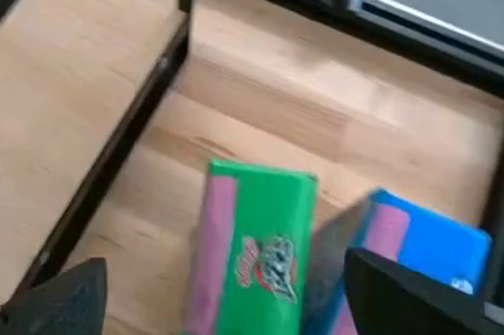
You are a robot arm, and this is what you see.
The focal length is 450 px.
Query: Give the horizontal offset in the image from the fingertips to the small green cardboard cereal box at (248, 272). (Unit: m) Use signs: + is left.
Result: -0.009
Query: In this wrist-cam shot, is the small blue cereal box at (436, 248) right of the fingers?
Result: Yes
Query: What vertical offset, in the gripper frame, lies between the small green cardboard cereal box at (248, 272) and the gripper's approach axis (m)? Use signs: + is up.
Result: -0.022
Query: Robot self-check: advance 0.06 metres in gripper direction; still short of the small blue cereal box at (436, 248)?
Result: No
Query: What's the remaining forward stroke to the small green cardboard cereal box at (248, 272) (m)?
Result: 0.033
